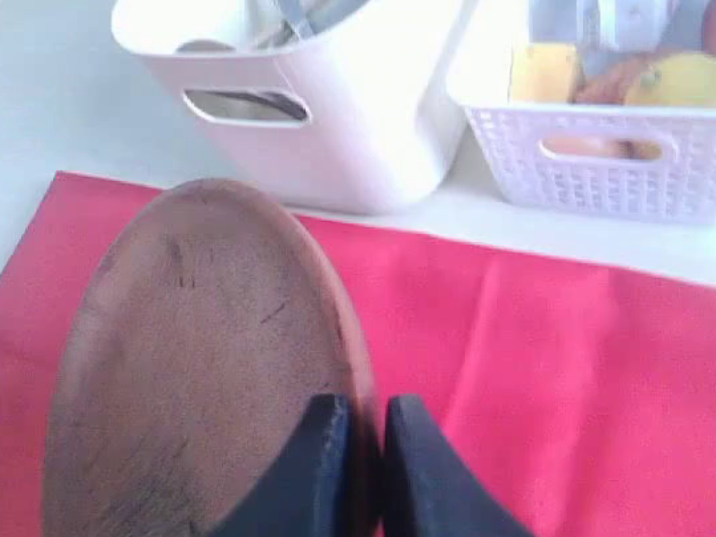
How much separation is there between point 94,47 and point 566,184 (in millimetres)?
510

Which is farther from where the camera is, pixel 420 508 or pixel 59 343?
pixel 59 343

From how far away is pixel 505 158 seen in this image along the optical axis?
1.129ft

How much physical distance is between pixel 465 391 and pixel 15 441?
0.280 meters

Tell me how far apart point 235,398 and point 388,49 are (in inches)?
8.29

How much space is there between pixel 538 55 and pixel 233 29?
204mm

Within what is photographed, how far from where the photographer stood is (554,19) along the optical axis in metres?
0.432

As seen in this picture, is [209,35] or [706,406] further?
[209,35]

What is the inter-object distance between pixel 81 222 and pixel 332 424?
0.440 m

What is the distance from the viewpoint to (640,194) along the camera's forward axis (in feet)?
1.087

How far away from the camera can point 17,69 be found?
68.3 centimetres

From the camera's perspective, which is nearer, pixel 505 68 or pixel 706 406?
pixel 706 406

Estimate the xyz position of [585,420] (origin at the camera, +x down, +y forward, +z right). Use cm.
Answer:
(6.9, 30.1, 10.4)

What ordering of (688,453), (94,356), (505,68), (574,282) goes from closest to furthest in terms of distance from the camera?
(94,356)
(688,453)
(574,282)
(505,68)

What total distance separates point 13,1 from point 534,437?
776 millimetres

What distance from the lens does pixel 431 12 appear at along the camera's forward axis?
0.327 m

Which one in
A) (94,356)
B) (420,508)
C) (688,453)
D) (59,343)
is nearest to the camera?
(420,508)

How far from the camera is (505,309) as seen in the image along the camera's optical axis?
33.7 cm

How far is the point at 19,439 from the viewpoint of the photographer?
0.408 metres

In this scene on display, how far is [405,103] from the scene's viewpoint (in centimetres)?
33.7

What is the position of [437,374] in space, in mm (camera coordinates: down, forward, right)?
(54, 336, 41)

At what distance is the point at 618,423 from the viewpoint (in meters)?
0.295

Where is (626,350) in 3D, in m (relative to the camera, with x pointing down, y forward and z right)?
(0.038, 0.307, 0.125)
